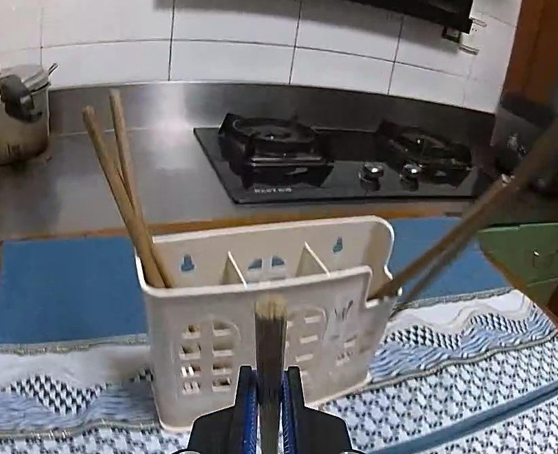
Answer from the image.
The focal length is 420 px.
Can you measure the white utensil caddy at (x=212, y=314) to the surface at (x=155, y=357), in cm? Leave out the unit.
5.7
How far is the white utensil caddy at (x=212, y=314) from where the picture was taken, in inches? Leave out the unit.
9.6
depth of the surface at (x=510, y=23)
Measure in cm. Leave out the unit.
122.8
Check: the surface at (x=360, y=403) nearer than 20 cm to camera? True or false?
False.
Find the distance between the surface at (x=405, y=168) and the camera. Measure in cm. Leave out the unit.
90.0
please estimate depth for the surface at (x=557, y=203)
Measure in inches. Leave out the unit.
41.1
